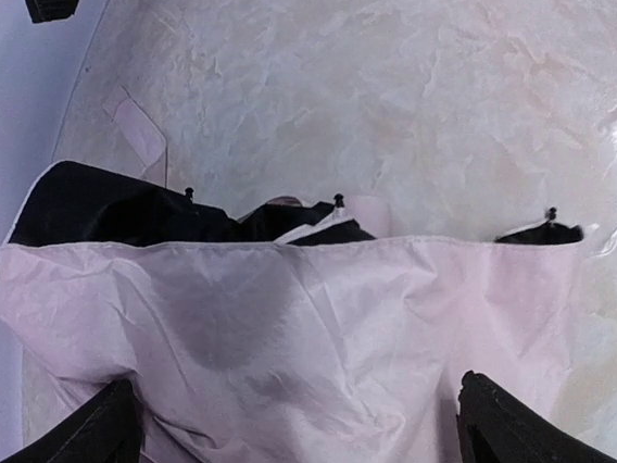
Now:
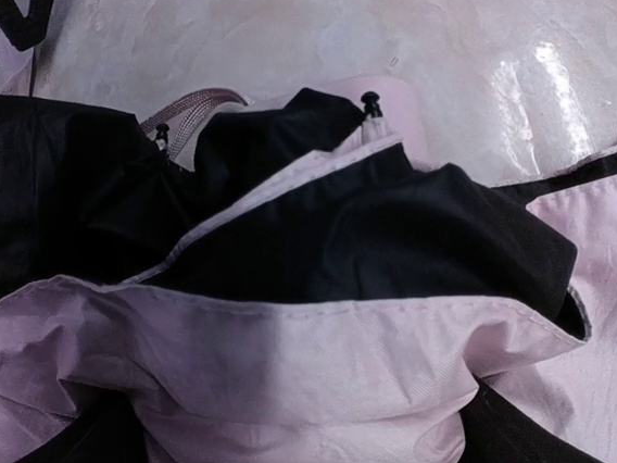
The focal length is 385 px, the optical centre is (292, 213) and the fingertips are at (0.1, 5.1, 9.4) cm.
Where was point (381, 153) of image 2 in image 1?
[339, 225]
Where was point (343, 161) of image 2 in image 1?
[318, 228]
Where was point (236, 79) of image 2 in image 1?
[290, 182]
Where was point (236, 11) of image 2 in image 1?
[292, 134]
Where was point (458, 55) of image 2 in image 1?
[419, 168]
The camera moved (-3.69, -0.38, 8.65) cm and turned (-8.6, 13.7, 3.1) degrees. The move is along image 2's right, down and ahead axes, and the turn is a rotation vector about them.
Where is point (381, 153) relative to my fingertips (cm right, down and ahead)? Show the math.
Match in image 1: (339, 225)
Lens distortion: small
Corrected for the turn = (339, 225) rotated by (8.6, -13.7, -3.1) degrees = (245, 167)
Disparity in x = 245 - 381 = -136 px
Pixels from centre = 245 - 292 = -47 px
Depth = (focal length * move right - pixels from centre * move ahead) / disparity = (385 * (-3.69) - (-47) * 8.65) / (-136) = (-1420.65 - (-406.55)) / (-136) = -1014.1 / (-136) = 7.5 cm
Right of the camera = (x - centre x) * depth / focal length = (381 - 292) * 7.5 / 385 = 1.7 cm
Down from the camera = (y - centre y) * depth / focal length = (153 - 213) * 7.5 / 385 = -1.2 cm
From the fingertips = (right, down, depth) - fingertips = (1.7, -1.2, 7.5) - (0.1, 5.1, 9.4) = (1.6, -6.3, -1.9) cm
Between the fingers? no
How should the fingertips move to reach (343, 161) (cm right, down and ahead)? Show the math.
Match in image 1: (318, 228)
Lens distortion: small
Corrected for the turn = (318, 228) rotated by (8.6, -13.7, -3.1) degrees = (224, 171)
Disparity in x = 224 - 343 = -119 px
Pixels from centre = 224 - 292 = -68 px
Depth = (focal length * move right - pixels from centre * move ahead) / disparity = (385 * (-3.69) - (-68) * 8.65) / (-119) = (-1420.65 - (-588.2)) / (-119) = -832.45 / (-119) = 7.0 cm
Right of the camera = (x - centre x) * depth / focal length = (343 - 292) * 7.0 / 385 = 0.9 cm
Down from the camera = (y - centre y) * depth / focal length = (161 - 213) * 7.0 / 385 = -0.9 cm
From the fingertips = (right, down, depth) - fingertips = (0.9, -0.9, 7.0) - (0.1, 5.1, 9.4) = (0.8, -6.0, -2.4) cm
Between the fingers? no
